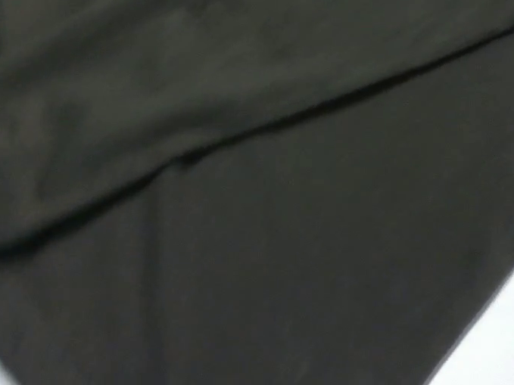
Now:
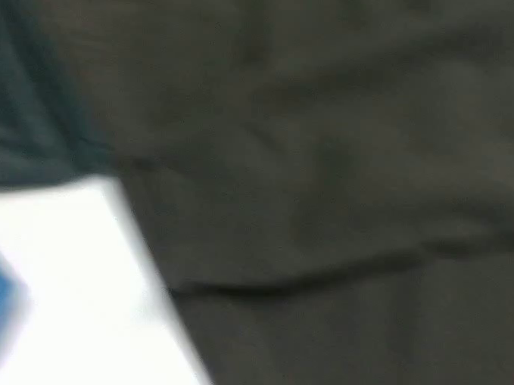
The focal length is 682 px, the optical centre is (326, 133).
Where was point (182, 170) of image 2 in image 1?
out of view
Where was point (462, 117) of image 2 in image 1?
[180, 52]
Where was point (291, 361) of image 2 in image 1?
[52, 301]
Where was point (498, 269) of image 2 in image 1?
[229, 165]
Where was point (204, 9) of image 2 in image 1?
out of view
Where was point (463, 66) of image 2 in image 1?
[176, 12]
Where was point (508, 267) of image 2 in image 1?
[237, 160]
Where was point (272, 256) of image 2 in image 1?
[23, 214]
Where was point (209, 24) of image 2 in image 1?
out of view
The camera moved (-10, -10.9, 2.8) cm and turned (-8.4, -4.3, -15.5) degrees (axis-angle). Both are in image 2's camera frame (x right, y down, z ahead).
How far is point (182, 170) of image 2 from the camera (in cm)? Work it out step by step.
In image 1: out of view, so can't triangulate
Depth by eye ≈ 34.9 cm
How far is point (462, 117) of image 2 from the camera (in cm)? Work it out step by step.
In image 1: (180, 52)
Lens distortion: small
Without the rotation = (180, 52) rotated by (8.4, 4.3, 15.5) degrees = (269, -80)
Disparity in y = -80 - 117 = -197 px
Pixels from centre = -80 - 133 = -213 px
Depth = (focal length × move down - pixels from centre × move ahead) / disparity = (682 × (-10.9) - (-213) × 2.8) / (-197) = (-7433.8 - (-596.4)) / (-197) = -6837.4 / (-197) = 34.7 cm
